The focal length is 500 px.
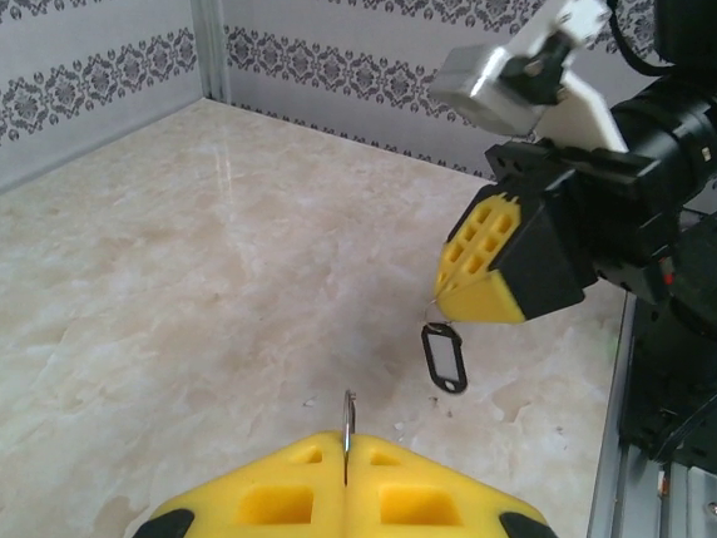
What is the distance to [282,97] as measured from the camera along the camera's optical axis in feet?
2.834

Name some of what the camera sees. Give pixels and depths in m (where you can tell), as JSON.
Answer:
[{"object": "keyring", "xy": [347, 413]}, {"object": "key", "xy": [444, 358], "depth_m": 0.260}]

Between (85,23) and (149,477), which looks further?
(85,23)

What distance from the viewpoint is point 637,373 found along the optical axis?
0.429 metres

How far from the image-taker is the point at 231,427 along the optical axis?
1.220ft

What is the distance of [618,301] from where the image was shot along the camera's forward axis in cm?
51.4

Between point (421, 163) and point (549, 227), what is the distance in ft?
1.667

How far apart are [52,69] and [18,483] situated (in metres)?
0.550

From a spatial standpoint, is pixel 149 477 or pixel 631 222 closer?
pixel 631 222

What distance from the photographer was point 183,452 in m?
0.353

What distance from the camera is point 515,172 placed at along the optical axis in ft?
0.861

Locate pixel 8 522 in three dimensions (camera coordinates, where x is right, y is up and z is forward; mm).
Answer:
(-228, -165, 306)

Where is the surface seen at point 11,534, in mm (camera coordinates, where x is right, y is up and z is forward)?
(-221, -170, 301)

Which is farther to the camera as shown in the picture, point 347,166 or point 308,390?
point 347,166

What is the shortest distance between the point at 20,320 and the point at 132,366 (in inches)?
5.00

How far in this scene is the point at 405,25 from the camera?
704 mm

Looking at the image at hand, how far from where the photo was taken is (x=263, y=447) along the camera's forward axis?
1.183ft

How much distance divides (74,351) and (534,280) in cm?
38.2
